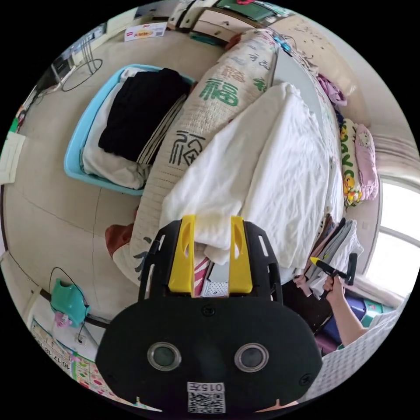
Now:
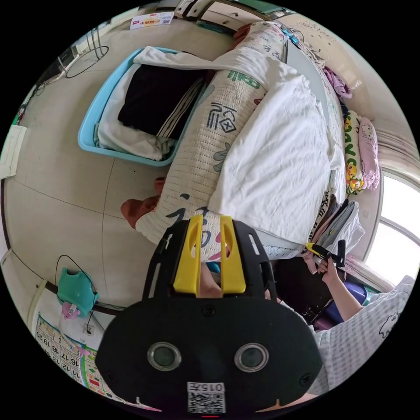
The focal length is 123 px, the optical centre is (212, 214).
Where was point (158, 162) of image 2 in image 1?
[136, 190]
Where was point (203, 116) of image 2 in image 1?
[166, 148]
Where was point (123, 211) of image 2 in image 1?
[105, 238]
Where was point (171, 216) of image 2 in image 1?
[137, 257]
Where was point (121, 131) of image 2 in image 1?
[103, 157]
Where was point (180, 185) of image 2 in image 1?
[144, 227]
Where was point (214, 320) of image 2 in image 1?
on the gripper
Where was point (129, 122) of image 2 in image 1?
[110, 149]
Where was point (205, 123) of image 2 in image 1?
[168, 158]
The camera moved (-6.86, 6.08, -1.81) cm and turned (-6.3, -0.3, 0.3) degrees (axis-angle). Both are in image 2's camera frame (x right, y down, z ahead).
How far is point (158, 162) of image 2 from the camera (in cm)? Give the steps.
Match in image 1: (136, 190)
Lens distortion: too large to triangulate
Depth by eye ≈ 36.9 cm
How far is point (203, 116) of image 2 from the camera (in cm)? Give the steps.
Match in image 1: (166, 148)
Lens distortion: too large to triangulate
Depth by eye ≈ 21.6 cm
